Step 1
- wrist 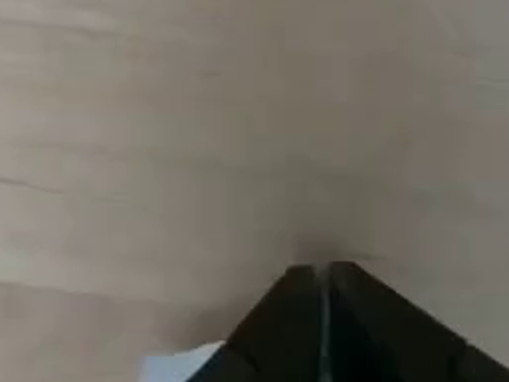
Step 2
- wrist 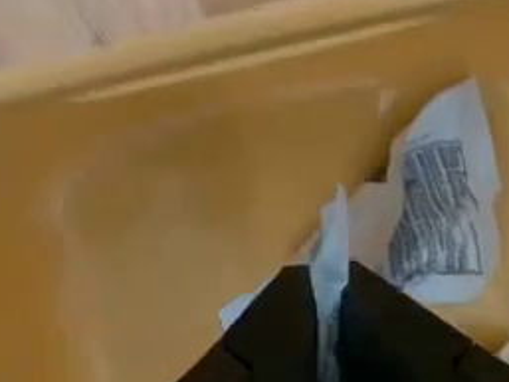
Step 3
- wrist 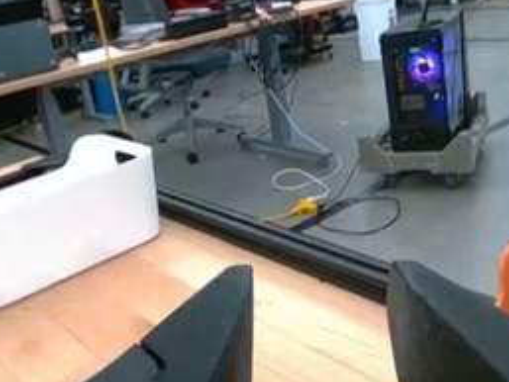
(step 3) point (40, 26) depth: 266 centimetres
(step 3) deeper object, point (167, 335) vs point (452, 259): Point (452, 259)
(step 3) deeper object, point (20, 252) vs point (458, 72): Point (458, 72)
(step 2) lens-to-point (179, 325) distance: 15 centimetres
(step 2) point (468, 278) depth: 14 centimetres
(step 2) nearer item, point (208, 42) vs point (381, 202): Point (208, 42)
